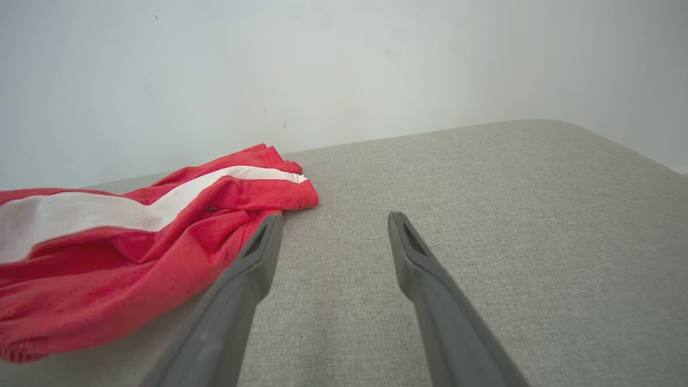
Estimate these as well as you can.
* **spatial distance the spot at pixel [522, 257] to the spot at pixel [299, 128] (centimeters):** 52.6
* **measured depth of the spot at pixel [544, 255] (centimeters):** 18.9
* **depth of the spot at pixel [504, 238] (centimeters):** 20.7
* **sensor-to-spot at pixel [522, 257] distance (centimeters):** 19.0
* **the spot at pixel [473, 284]-to-spot at pixel [299, 128] depth gap (centimeters):** 42.0
